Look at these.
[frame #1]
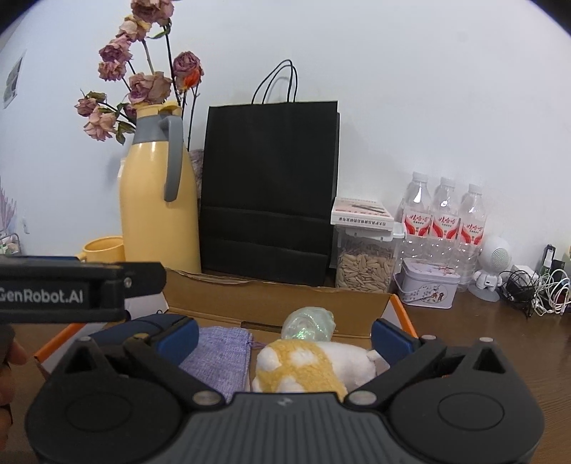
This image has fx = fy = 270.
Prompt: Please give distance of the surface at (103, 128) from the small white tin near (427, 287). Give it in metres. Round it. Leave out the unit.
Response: 0.67

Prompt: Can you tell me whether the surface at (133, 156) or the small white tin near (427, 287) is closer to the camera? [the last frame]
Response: surface at (133, 156)

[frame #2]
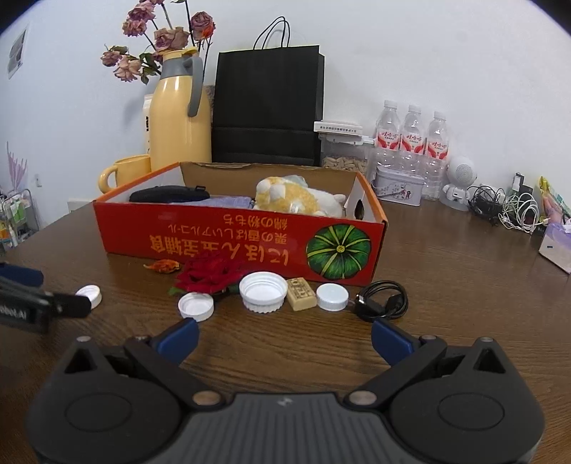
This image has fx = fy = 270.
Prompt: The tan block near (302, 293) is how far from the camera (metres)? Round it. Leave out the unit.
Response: 0.23

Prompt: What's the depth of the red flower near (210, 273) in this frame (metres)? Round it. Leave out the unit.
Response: 0.22

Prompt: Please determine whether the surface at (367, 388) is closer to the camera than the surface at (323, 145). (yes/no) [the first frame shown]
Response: yes

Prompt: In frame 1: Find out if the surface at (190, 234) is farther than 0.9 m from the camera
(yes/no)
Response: no

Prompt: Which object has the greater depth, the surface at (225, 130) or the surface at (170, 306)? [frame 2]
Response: surface at (225, 130)

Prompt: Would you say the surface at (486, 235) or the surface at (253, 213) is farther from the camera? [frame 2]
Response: surface at (486, 235)

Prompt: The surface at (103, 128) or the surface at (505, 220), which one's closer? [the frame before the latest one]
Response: surface at (103, 128)

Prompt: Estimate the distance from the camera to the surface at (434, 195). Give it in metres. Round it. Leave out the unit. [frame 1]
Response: 0.47

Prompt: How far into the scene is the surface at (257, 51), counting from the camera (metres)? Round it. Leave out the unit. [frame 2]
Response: 0.47

